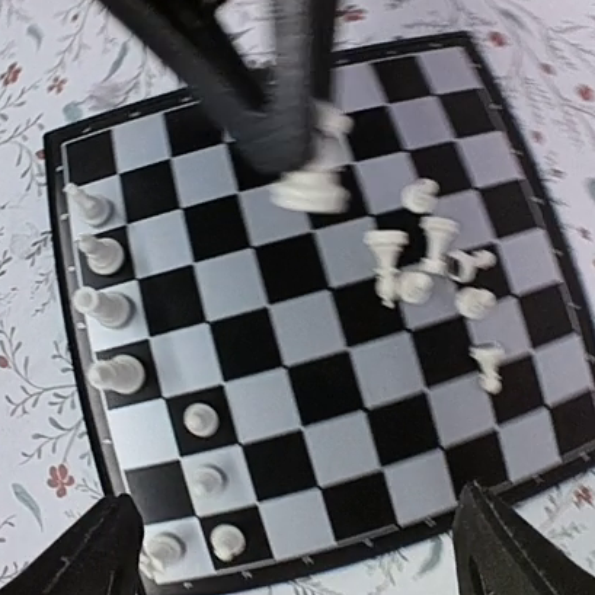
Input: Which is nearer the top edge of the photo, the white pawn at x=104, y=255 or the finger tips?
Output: The white pawn at x=104, y=255 is closer to the top edge than the finger tips.
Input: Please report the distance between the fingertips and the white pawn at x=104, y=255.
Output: I estimate 0.185 m.
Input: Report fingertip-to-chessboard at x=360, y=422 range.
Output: 0.147 m away.
